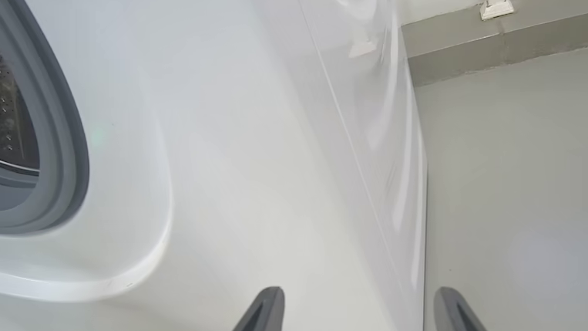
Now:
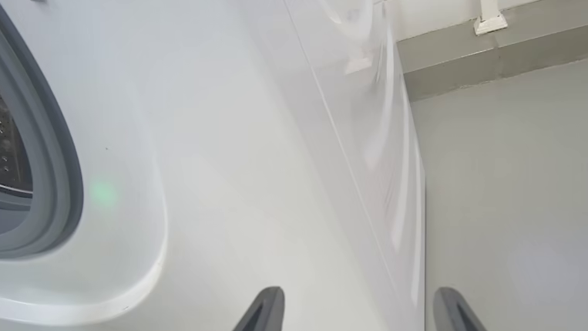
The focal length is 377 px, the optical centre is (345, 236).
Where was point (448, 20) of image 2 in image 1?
[455, 4]
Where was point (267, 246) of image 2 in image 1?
[270, 226]
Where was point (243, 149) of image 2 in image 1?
[249, 128]
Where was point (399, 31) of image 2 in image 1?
[404, 15]
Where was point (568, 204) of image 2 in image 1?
[568, 192]
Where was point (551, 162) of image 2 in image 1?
[553, 150]
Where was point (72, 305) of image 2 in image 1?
[77, 283]
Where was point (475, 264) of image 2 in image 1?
[474, 250]
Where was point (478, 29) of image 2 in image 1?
[484, 14]
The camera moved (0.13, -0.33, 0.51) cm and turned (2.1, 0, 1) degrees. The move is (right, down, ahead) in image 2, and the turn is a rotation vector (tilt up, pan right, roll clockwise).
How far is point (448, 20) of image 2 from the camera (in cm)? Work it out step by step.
Match in image 1: (455, 4)
Lens distortion: small
With the camera's turn undone = (455, 4) rotated by (-2.1, 0, -1) degrees = (449, 21)
Shift in x = 449 - 448 = 1 px, too small to triangulate
Depth ~ 85.0 cm
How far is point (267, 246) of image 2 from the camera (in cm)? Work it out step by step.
Match in image 1: (270, 226)
Lens distortion: small
With the camera's turn undone = (270, 226) rotated by (-2.1, 0, -1) degrees = (270, 241)
Shift in y = 241 - 246 = -5 px, too small to triangulate
Depth ~ 23.1 cm
